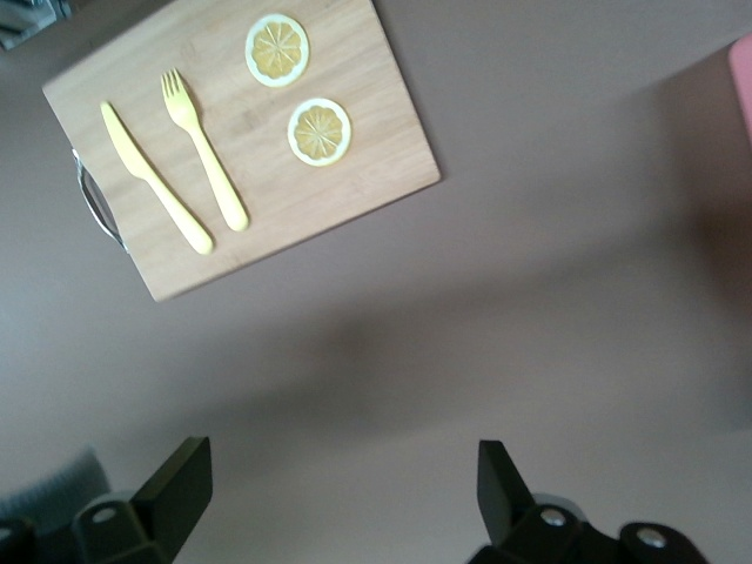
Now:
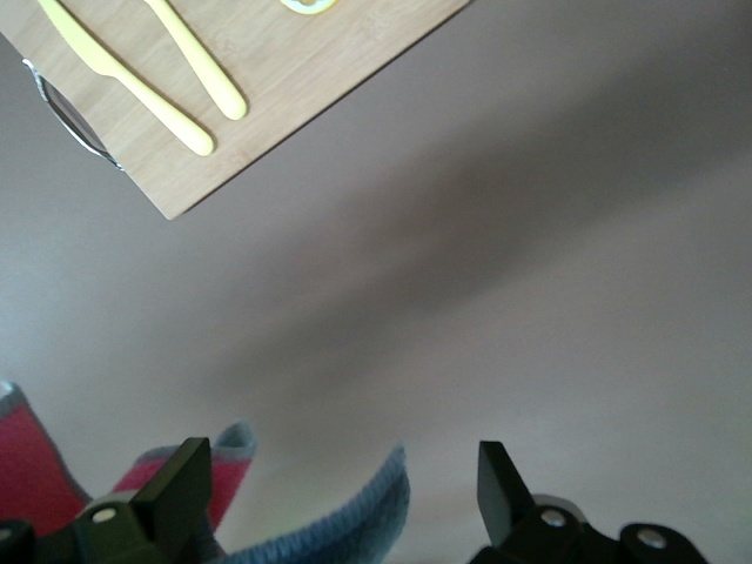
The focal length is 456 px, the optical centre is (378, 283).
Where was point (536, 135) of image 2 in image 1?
[481, 289]
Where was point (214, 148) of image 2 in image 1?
[212, 249]
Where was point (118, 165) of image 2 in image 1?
[125, 247]
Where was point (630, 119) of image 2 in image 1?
[556, 289]
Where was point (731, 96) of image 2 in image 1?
[633, 287]
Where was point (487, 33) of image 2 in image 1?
[450, 205]
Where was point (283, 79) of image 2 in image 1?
[283, 208]
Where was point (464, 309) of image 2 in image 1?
[405, 429]
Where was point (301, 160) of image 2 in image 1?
[284, 272]
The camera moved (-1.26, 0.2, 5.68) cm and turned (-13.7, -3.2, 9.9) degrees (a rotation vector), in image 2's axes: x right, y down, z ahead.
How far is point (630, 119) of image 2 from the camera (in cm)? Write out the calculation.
In image 1: (556, 289)
Lens distortion: small
With the camera's turn undone = (556, 289) rotated by (13.7, 3.2, -9.9) degrees = (581, 142)
Parallax in x = 581 - 630 = -49 px
Pixels from centre = 581 - 378 = 203 px
Depth = (focal length * move right - pixels from centre * move ahead) / parallax = (456 * (-1.26) - 203 * 5.68) / (-49) = (-574.56 - 1153.04) / (-49) = -1727.6 / (-49) = 35.3 cm
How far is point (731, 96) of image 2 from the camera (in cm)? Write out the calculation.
In image 1: (633, 287)
Lens distortion: small
With the camera's turn undone = (633, 287) rotated by (13.7, 3.2, -9.9) degrees = (665, 124)
Parallax in x = 665 - 731 = -66 px
Pixels from centre = 665 - 378 = 287 px
Depth = (focal length * move right - pixels from centre * move ahead) / parallax = (456 * (-1.26) - 287 * 5.68) / (-66) = (-574.56 - 1630.16) / (-66) = -2204.72 / (-66) = 33.4 cm
